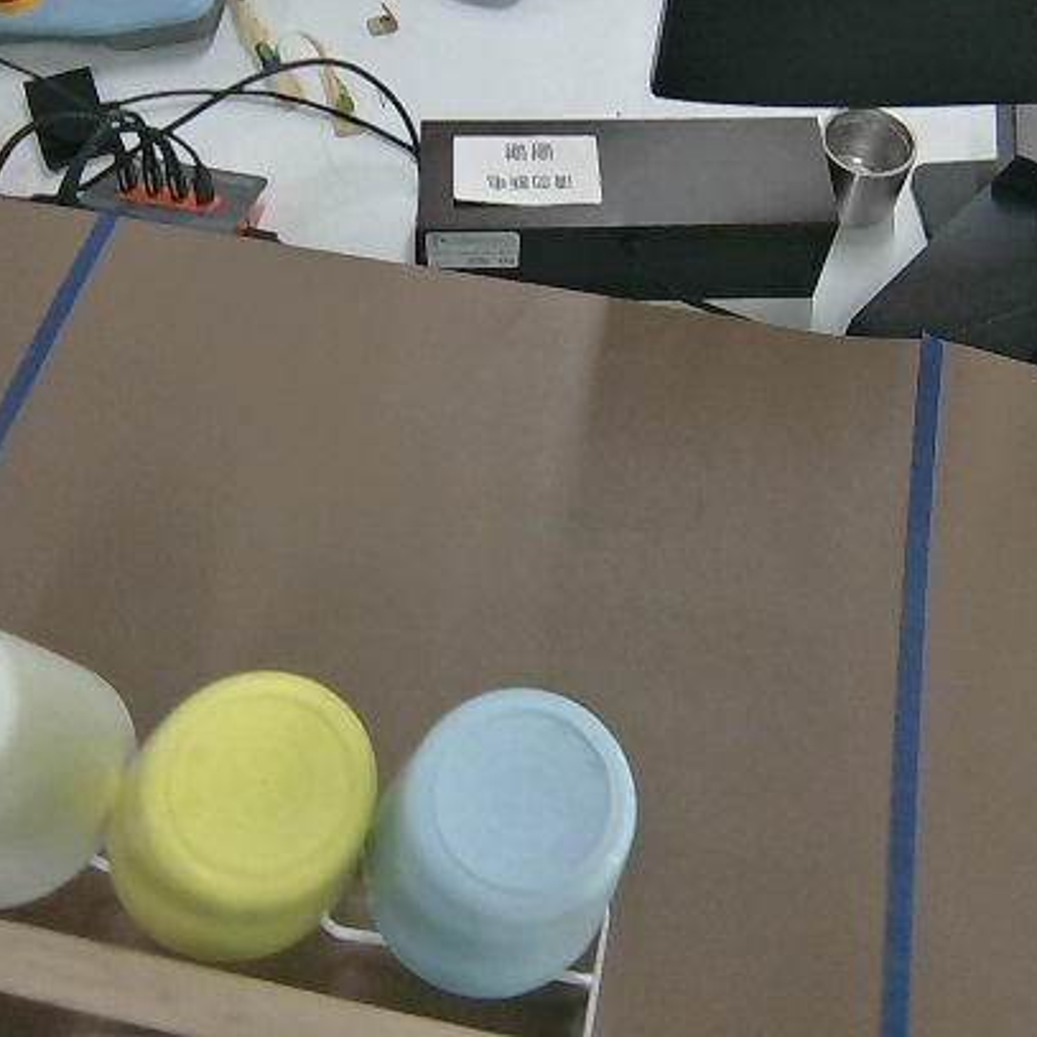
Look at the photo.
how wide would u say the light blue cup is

59 mm.

